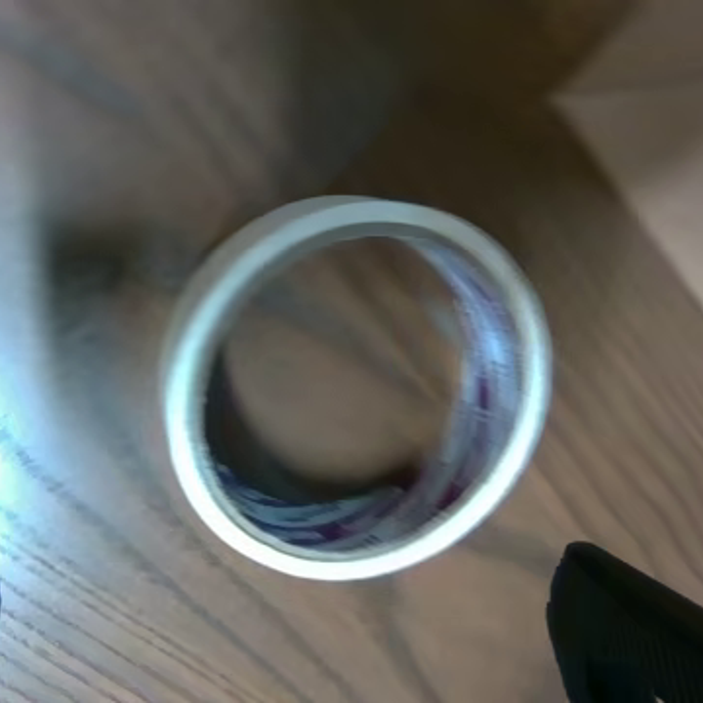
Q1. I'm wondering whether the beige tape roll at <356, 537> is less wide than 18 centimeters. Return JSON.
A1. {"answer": true}

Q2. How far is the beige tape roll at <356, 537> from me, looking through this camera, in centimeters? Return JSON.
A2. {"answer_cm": 16}

